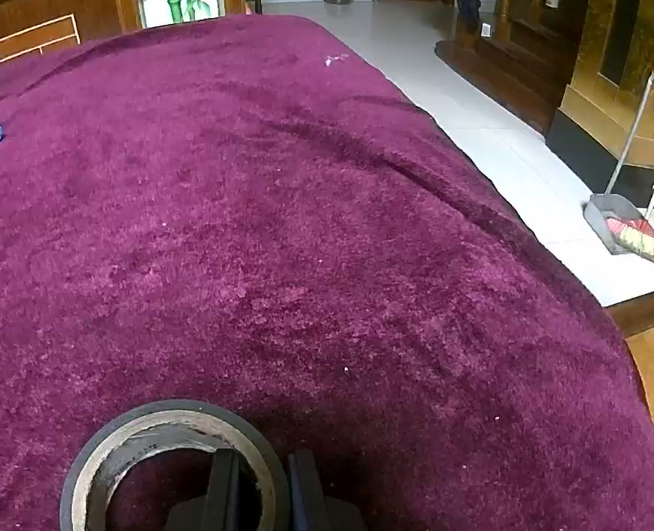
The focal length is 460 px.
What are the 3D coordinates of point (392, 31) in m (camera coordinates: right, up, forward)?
(0.559, 1.833, 3.257)

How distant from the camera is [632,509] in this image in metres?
0.105

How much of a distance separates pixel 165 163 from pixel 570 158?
6.553ft

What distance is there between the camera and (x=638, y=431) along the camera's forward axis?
0.421ft

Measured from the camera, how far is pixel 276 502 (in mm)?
99

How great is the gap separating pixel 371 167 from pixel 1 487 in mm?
213

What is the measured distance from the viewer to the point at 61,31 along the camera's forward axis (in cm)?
85.5

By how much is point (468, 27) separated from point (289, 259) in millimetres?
3299

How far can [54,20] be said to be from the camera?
2.727ft

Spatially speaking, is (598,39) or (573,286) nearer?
(573,286)

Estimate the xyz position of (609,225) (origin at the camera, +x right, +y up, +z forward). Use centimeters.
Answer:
(104.6, 18.9, 147.4)

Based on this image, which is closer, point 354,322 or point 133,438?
point 133,438

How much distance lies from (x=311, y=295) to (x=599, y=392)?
0.112m

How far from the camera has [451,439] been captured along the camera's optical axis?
12.9 centimetres

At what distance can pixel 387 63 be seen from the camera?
263.5cm

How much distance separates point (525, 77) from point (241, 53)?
2.411 m

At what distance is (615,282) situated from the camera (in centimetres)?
133.9

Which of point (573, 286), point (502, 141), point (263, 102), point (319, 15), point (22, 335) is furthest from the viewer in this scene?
point (319, 15)

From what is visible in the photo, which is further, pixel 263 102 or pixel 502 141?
pixel 502 141

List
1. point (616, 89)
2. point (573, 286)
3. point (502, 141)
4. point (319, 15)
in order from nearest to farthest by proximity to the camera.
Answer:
point (573, 286), point (616, 89), point (502, 141), point (319, 15)

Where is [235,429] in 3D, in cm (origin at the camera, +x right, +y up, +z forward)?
(-2.3, -4.2, 11.0)

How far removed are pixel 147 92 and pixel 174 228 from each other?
7.55 inches

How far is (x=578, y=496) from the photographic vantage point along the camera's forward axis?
0.111 metres
